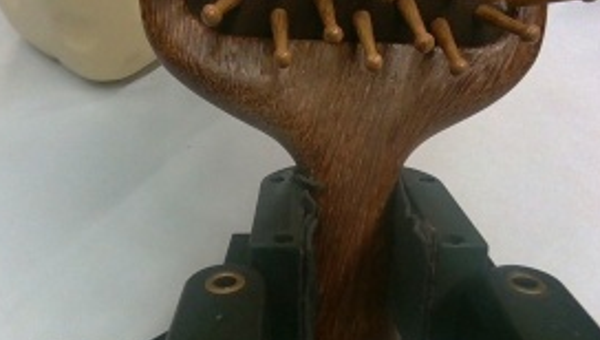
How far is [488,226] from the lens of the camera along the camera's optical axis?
0.607ft

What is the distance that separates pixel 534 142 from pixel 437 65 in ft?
0.490

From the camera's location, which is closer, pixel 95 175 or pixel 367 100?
pixel 367 100

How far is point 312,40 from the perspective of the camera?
8.2 centimetres

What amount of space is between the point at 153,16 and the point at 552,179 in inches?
6.97

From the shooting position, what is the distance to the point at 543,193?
19.4 centimetres

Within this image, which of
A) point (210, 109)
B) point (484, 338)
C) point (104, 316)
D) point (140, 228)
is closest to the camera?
point (484, 338)

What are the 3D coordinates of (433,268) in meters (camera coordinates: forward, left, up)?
(0.071, -0.020, -0.015)

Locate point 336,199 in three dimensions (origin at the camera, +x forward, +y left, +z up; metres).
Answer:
(0.085, -0.006, -0.005)

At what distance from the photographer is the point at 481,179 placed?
0.198m

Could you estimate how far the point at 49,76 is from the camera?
0.761 feet

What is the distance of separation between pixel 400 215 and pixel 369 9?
0.035m

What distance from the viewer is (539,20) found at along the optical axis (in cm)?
8.5

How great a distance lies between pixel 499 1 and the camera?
81 mm

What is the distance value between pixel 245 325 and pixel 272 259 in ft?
0.044

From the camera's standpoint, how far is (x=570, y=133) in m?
0.213

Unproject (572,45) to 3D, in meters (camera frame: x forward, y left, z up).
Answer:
(0.246, -0.139, 0.064)

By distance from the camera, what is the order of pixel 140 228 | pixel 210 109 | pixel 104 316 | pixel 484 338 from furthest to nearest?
pixel 210 109 → pixel 140 228 → pixel 104 316 → pixel 484 338

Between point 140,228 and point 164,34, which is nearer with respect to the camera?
point 164,34

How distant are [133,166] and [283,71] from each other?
139 millimetres

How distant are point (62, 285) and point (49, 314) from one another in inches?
0.43

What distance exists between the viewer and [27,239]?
0.594 feet

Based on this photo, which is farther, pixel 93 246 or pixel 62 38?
pixel 62 38
